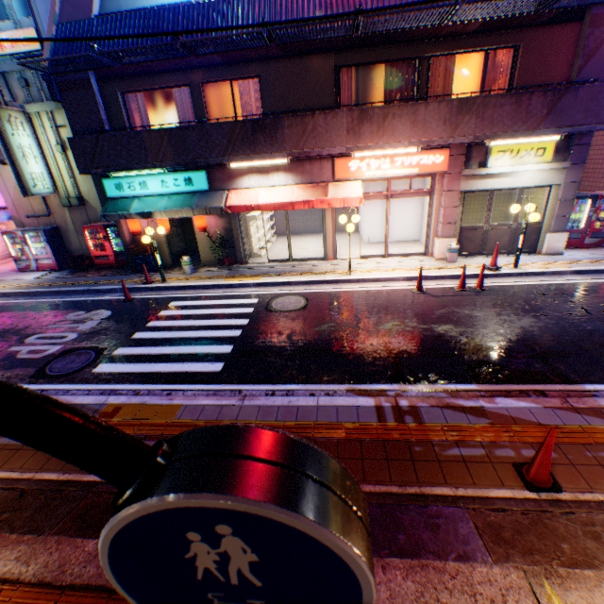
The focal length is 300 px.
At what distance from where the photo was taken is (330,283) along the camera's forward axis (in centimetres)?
1123

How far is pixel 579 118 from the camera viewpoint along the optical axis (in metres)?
9.16

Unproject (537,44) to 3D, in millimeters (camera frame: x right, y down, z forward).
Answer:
(7444, -8130, 9547)

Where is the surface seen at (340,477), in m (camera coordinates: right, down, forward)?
(0.08, 0.35, 0.61)

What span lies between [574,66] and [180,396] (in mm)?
13885

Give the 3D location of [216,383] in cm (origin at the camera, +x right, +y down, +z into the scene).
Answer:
(-182, 174, 645)

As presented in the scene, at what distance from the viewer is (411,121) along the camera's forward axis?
377 inches

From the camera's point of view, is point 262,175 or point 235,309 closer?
point 235,309

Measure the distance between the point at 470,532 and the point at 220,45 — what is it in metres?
12.1

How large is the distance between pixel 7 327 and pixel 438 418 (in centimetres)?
1299

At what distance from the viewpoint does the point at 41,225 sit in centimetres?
1529

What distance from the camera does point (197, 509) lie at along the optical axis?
0.50 m

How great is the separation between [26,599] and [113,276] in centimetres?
1285

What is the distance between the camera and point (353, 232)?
18.3m

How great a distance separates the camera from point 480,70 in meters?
10.4

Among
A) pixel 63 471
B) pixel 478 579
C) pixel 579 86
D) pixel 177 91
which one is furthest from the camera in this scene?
pixel 177 91

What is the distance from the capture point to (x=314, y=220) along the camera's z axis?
59.9 ft

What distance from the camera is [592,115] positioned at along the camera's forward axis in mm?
9094

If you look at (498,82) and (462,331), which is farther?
(498,82)

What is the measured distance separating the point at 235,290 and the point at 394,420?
316 inches

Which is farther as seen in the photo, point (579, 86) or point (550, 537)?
point (579, 86)

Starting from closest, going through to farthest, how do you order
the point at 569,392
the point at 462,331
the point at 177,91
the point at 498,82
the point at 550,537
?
the point at 550,537
the point at 569,392
the point at 462,331
the point at 498,82
the point at 177,91

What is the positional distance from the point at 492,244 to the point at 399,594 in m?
12.4
